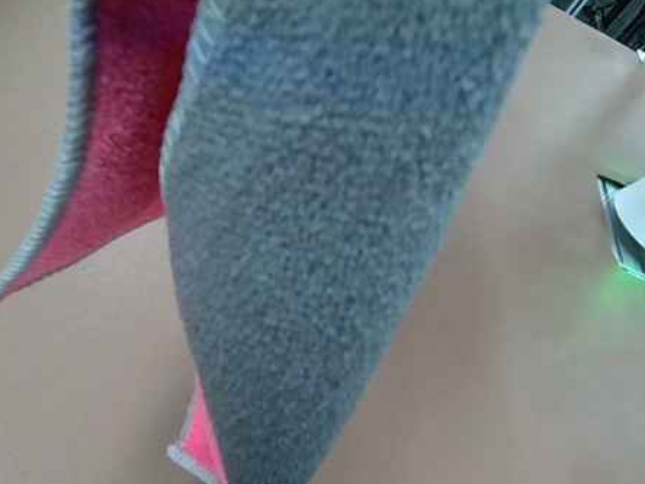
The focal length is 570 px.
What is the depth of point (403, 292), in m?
0.09
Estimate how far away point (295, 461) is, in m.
0.12
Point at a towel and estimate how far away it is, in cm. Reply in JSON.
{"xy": [358, 48], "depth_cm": 7.8}
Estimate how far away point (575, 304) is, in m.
0.66
